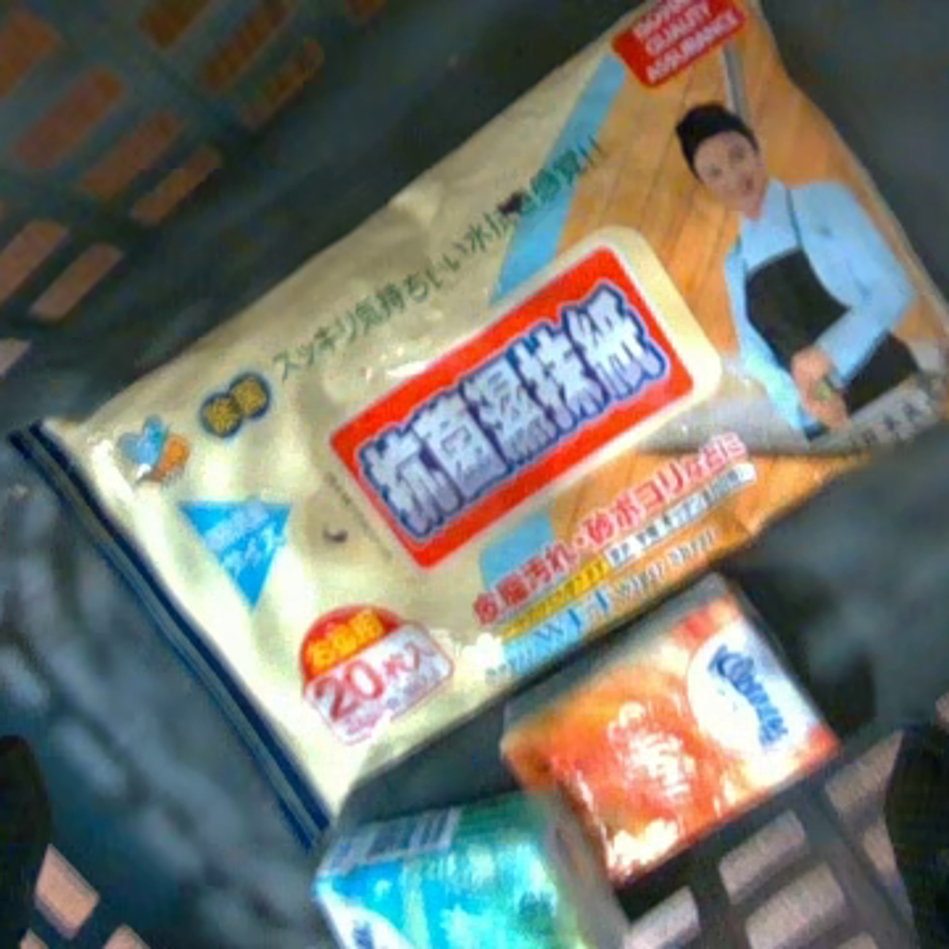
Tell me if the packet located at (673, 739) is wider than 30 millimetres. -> Yes
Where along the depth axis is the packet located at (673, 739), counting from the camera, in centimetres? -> 22.1 centimetres
